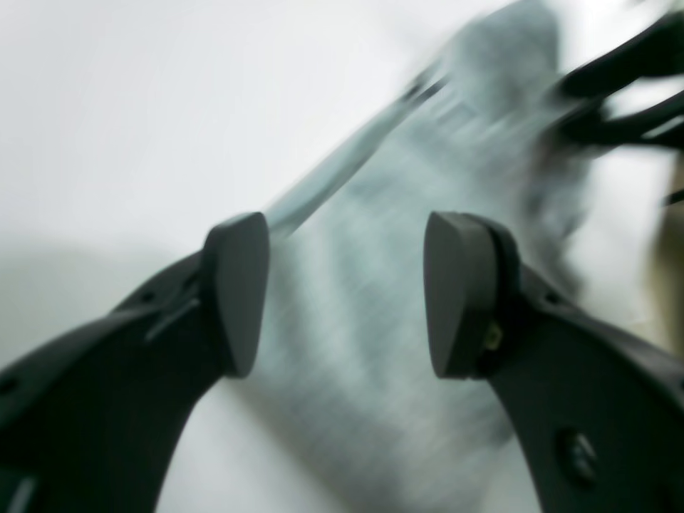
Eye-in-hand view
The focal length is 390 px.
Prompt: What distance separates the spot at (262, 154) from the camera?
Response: Around 218 millimeters

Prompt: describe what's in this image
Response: A blurry wrist-camera view of two dark gripper fingers over a piece of crumpled cloth on a white surface, with another dark gripper-like tool at the upper right.

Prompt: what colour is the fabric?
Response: Pale grey-green

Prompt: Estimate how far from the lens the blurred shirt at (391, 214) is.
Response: Around 235 millimeters

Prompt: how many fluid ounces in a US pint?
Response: There are 16 US fluid ounces in a US pint.

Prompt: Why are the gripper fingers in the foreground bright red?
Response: They aren't red, the foreground gripper fingers are dark grey to black.

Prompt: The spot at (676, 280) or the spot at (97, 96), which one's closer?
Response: The spot at (97, 96)

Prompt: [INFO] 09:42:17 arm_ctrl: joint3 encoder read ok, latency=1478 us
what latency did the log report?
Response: 1478 us

